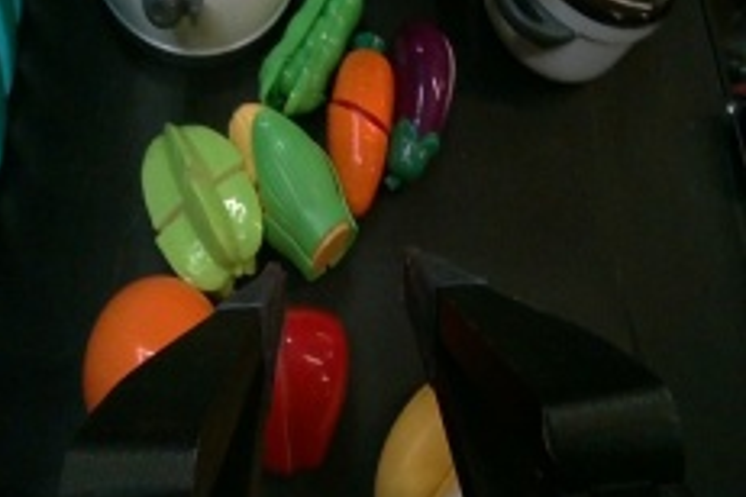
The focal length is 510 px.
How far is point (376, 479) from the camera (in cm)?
22.8
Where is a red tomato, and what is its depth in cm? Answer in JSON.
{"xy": [308, 385], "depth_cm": 20.7}
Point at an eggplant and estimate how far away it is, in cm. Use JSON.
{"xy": [421, 88], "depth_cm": 27.8}
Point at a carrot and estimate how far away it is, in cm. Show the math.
Pixel: (363, 101)
Edge pixels: (327, 133), (389, 133)
Size in the image = 389 - 327 = 62 px
Physical size ≈ 3.2 cm
Distance = focal length · physical size / size in the image = 510 · 3.2 / 62 = 26.3 cm
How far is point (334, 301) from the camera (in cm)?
26.4
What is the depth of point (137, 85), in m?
0.28
